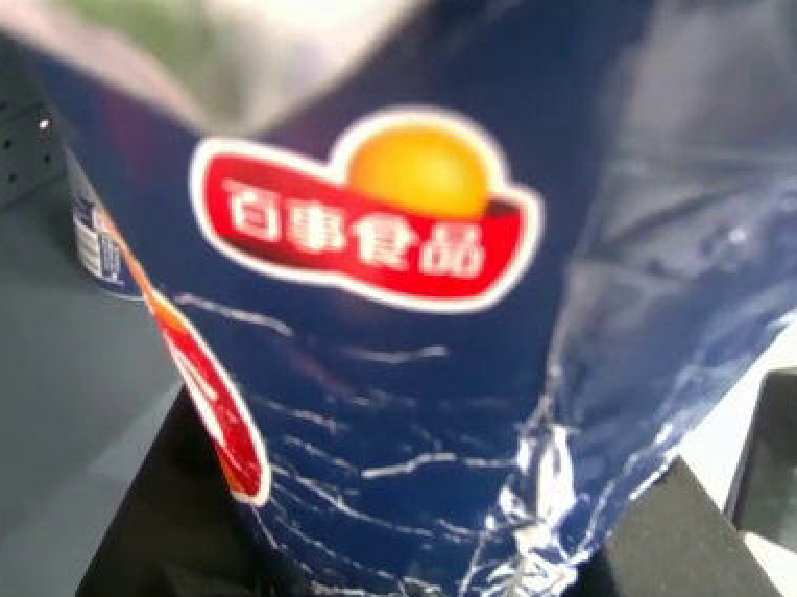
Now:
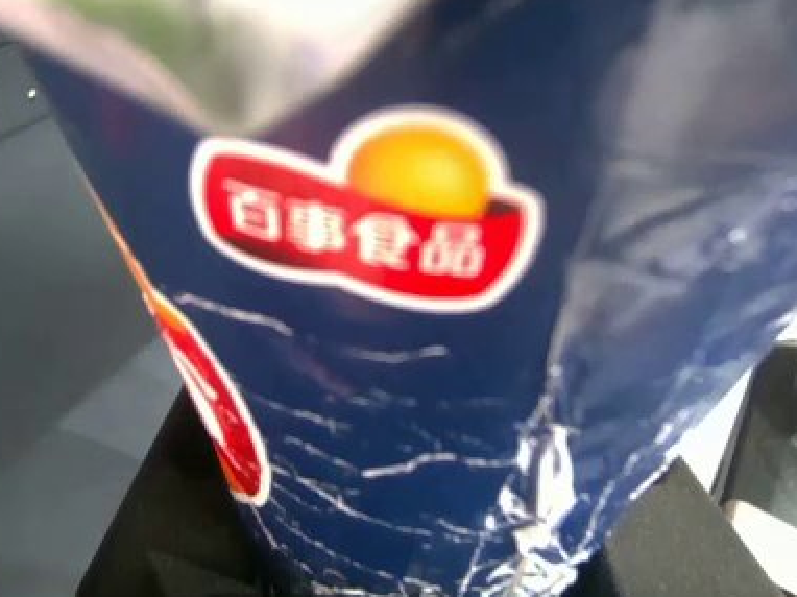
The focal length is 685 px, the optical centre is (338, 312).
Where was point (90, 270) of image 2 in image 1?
[106, 325]
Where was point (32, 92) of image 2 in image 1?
[45, 154]
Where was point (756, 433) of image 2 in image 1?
[762, 463]
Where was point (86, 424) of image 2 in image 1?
[104, 477]
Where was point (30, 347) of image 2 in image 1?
[49, 403]
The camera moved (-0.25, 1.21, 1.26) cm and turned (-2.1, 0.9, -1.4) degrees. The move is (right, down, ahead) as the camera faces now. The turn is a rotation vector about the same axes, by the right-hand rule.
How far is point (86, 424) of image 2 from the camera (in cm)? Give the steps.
Same point in image 1: (104, 477)
Lens distortion: small
Without the rotation = (104, 477) rotated by (2.1, -0.9, 1.4) degrees = (90, 446)
Shift in y = 446 − 424 = 22 px
Pixels from centre = 446 − 312 = 134 px
Depth = (focal length × move down − pixels from centre × move ahead) / shift = (685 × 1.21 − 134 × 1.26) / 22 = (828.85 − 168.84) / 22 = 660.01 / 22 = 30.0 cm
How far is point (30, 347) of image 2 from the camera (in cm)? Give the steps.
Same point in image 1: (49, 403)
Lens distortion: small
Without the rotation = (49, 403) rotated by (2.1, -0.9, 1.4) degrees = (36, 371)
Shift in y = 371 − 347 = 24 px
Pixels from centre = 371 − 312 = 59 px
Depth = (focal length × move down − pixels from centre × move ahead) / shift = (685 × 1.21 − 59 × 1.26) / 24 = (828.85 − 74.34) / 24 = 754.51 / 24 = 31.4 cm
